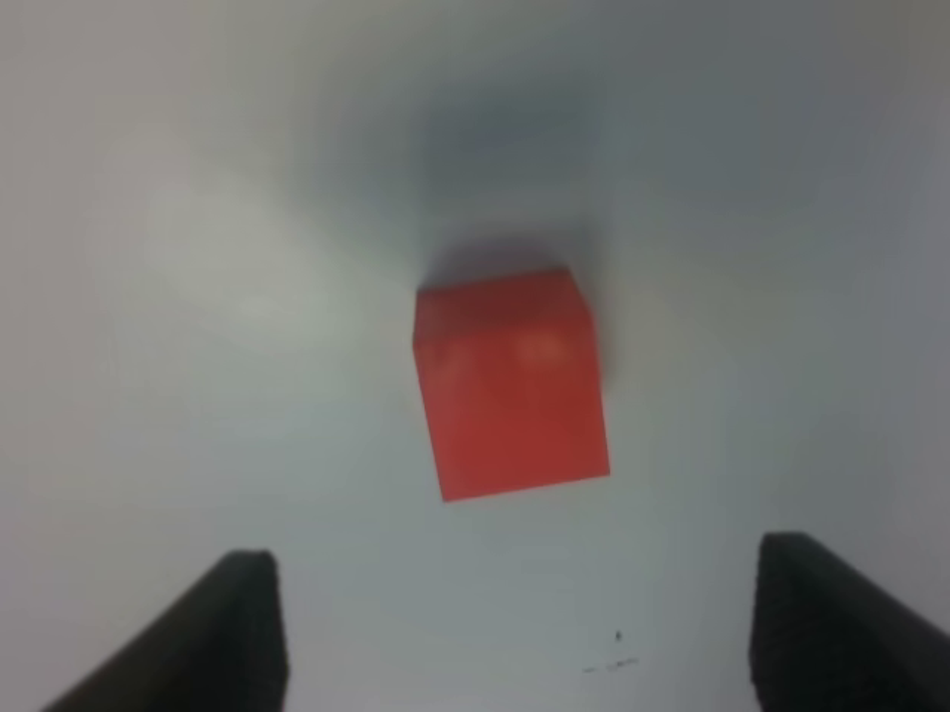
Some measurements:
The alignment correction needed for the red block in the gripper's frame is 0.3 cm to the right and 0.3 cm up.
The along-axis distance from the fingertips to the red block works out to 7.9 cm.
